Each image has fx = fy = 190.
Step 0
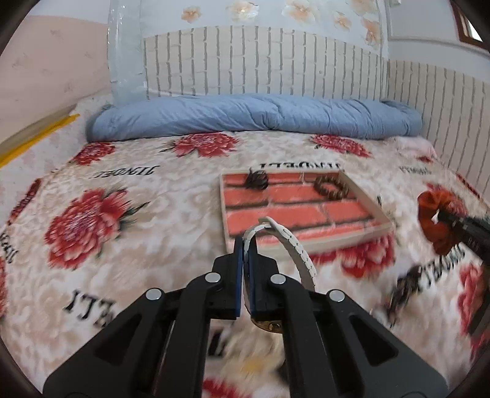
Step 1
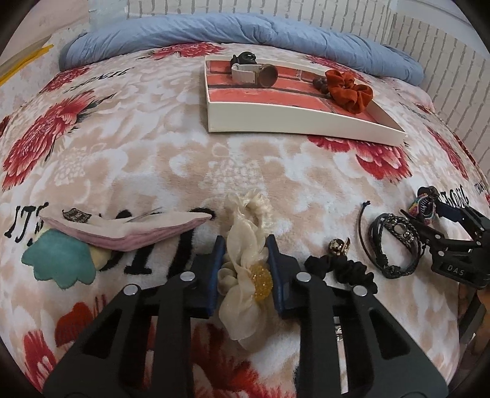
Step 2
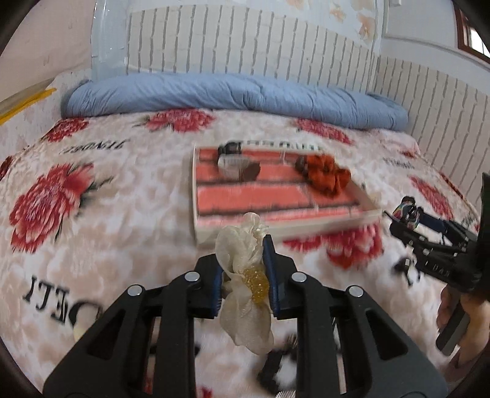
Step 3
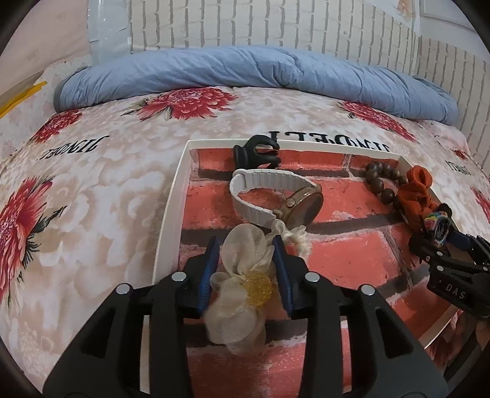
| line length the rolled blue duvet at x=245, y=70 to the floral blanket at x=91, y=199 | 21.2 inches |
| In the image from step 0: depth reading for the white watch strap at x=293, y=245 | 4.5 inches |
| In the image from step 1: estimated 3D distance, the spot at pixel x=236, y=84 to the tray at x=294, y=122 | 5.9 inches |
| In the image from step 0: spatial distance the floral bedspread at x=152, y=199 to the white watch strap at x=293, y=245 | 14.7 inches |
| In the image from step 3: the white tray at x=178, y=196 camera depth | 6.0 inches |
